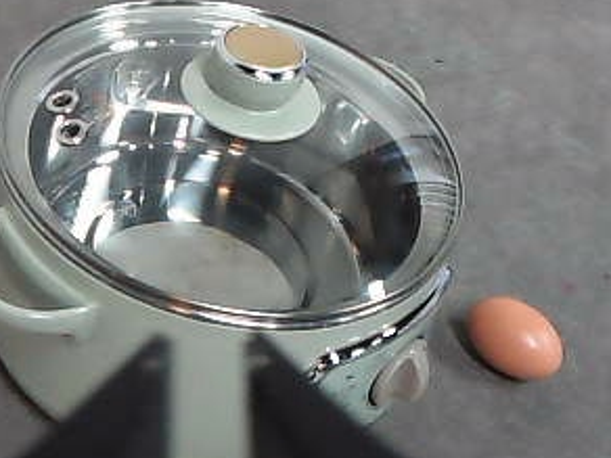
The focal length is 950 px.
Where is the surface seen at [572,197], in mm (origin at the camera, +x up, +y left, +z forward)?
(25, -201, 748)

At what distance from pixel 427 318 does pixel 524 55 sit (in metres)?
0.489

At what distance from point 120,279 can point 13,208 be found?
0.064 m

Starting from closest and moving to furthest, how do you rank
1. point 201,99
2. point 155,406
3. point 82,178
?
point 155,406, point 201,99, point 82,178

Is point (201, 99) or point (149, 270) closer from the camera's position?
point (201, 99)

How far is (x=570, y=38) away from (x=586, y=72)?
0.054 metres

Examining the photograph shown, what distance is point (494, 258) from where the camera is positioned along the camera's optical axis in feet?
2.217

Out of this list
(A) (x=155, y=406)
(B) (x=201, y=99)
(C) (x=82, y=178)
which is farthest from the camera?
(C) (x=82, y=178)

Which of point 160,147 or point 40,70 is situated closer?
point 40,70

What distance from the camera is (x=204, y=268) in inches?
21.74

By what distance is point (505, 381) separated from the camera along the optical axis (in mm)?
598

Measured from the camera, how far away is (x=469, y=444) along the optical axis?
1.831ft

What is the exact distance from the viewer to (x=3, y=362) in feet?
1.656

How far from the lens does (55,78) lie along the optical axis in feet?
1.560

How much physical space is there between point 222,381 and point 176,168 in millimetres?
190

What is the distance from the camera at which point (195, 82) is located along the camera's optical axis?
0.438 m

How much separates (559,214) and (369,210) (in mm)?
246

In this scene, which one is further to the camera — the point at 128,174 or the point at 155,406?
the point at 128,174

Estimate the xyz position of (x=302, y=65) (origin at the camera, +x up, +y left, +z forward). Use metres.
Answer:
(0.074, 0.001, 0.431)

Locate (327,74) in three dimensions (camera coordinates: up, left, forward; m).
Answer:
(0.089, -0.013, 0.543)

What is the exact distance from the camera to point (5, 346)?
46.1 cm

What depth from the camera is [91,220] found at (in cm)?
53.1

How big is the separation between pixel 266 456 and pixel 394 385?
0.349 meters
